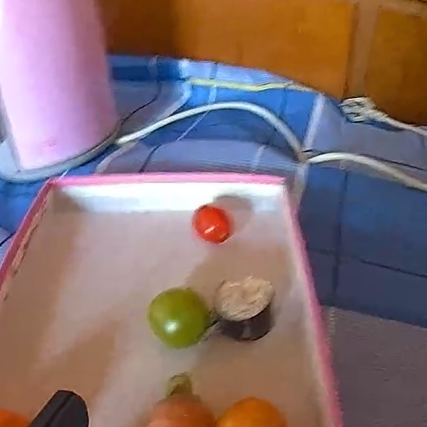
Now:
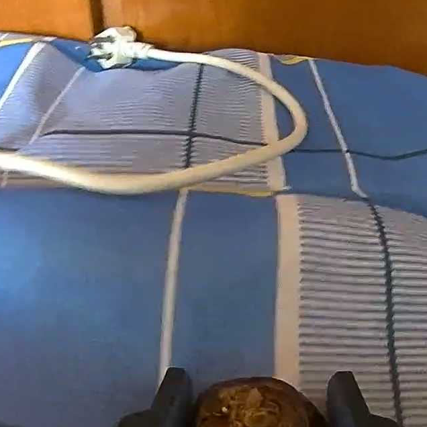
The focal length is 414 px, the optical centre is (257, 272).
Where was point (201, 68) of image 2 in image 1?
[420, 135]
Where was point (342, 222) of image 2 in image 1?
out of view
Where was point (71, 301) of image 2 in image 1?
[410, 227]
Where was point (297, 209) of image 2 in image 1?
out of view
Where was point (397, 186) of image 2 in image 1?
out of view
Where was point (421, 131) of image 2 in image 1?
out of view
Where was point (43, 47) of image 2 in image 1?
[323, 98]
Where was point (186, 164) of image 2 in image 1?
out of view
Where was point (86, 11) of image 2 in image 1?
[343, 80]
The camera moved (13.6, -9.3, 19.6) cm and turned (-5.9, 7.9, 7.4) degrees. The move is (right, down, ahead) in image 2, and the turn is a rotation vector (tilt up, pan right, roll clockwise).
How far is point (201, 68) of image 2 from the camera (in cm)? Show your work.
Same point in image 1: (420, 135)
Lens distortion: too large to triangulate
Depth by eye ≈ 23.1 cm
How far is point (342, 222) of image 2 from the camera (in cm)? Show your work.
Same point in image 1: out of view, so can't triangulate
Depth by eye ≈ 15.9 cm
